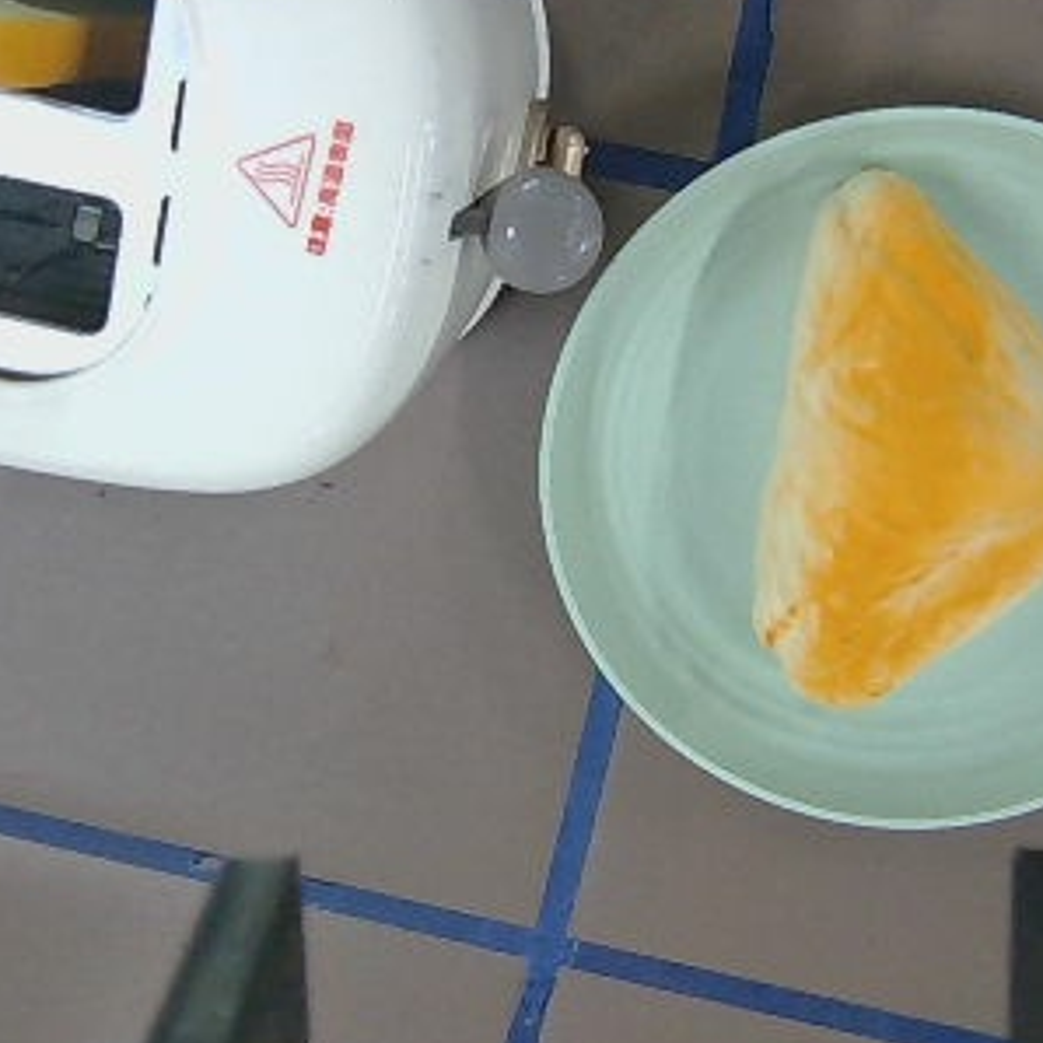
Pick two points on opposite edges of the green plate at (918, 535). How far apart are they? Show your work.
Real size ≈ 19.7 cm
Edge pixels: (918, 110), (918, 824)
Size in pixels = 824 - 110 = 714 px
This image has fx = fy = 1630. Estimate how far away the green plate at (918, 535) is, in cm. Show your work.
Depth = focal length × real size / size in pixels = 1630 × 19.7 / 714 = 45.0 cm
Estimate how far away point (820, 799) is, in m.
0.454
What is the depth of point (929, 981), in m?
0.484
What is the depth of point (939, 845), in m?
0.475
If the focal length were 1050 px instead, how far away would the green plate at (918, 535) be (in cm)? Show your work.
Depth = focal length × real size / size in pixels = 1050 × 19.7 / 714 = 29.0 cm
